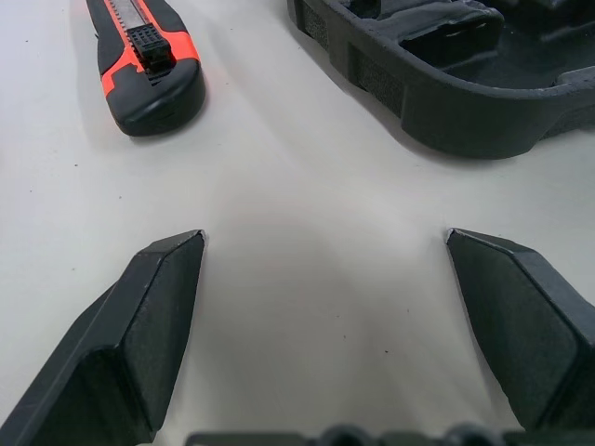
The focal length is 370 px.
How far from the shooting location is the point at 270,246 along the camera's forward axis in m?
0.105

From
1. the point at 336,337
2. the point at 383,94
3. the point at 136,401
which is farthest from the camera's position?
the point at 383,94

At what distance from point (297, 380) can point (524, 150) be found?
92 mm

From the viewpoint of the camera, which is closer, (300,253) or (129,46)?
(300,253)

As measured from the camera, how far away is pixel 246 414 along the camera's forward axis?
0.082 m

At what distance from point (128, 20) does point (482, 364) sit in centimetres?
17.5

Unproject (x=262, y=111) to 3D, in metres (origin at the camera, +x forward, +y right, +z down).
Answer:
(0.135, -0.013, -0.042)

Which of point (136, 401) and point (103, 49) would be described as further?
point (103, 49)

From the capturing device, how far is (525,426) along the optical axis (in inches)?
2.78

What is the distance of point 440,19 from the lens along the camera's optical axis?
122mm

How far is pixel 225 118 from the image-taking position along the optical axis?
0.134 m

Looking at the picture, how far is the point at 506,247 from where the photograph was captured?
0.078 meters

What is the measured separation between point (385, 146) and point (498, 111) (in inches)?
1.36

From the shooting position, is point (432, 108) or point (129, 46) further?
point (129, 46)

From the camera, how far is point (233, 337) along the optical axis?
92 mm

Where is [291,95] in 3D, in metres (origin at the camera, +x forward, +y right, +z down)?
(0.138, -0.002, -0.050)

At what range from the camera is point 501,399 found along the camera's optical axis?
0.082 metres

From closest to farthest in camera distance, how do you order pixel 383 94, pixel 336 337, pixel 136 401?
pixel 136 401 → pixel 336 337 → pixel 383 94

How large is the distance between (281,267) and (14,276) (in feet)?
0.262

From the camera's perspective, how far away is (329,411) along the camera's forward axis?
8.2 cm

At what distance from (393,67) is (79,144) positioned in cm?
11.3

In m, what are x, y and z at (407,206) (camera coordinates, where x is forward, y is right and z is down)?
(0.109, 0.033, -0.006)

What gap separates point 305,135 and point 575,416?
0.332ft
